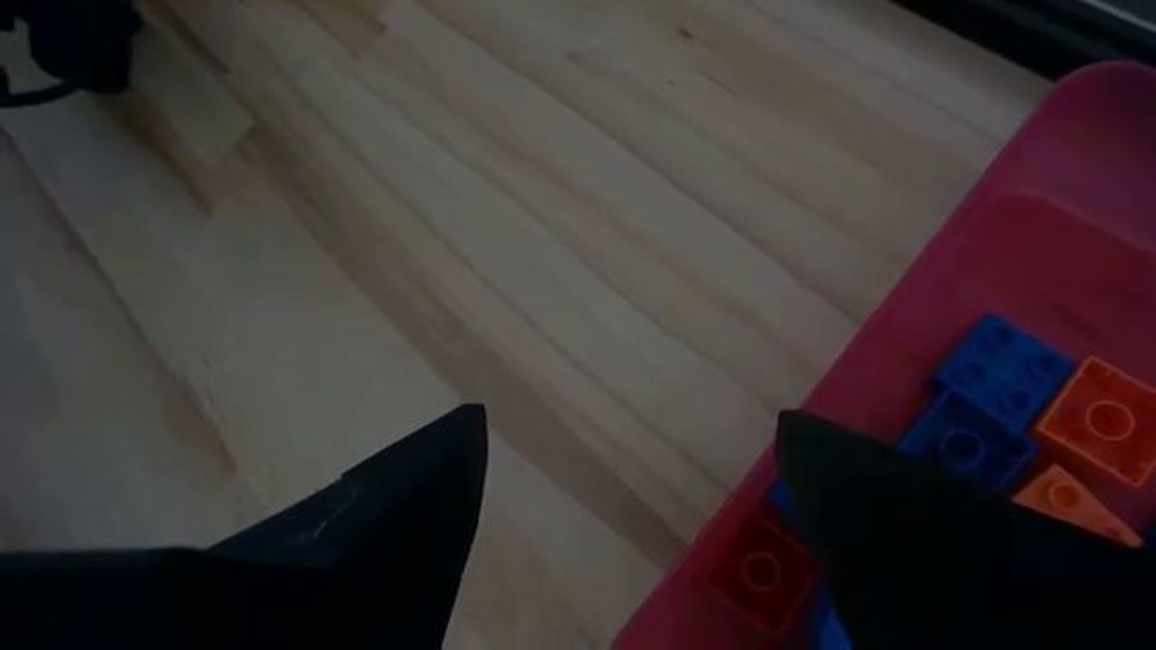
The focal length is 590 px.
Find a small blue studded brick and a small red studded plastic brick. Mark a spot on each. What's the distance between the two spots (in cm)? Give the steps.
Small blue studded brick: pixel (1005, 371), depth ≈ 20.7 cm
Small red studded plastic brick: pixel (761, 578), depth ≈ 21.7 cm
Offset in the image plane ≈ 11.4 cm
Depth offset = 21.7 - 20.7 = 1.0 cm
Total distance = sqrt(offset in the image plane^2 + depth offset^2) = sqrt(11.4^2 + 1.0^2) = 11.4 cm
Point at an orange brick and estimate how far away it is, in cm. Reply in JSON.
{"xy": [1053, 495], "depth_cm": 19.3}
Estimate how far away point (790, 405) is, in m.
0.243
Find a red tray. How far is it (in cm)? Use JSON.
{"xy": [1037, 255], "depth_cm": 23.1}
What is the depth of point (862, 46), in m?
0.271
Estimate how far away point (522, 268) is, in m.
0.290
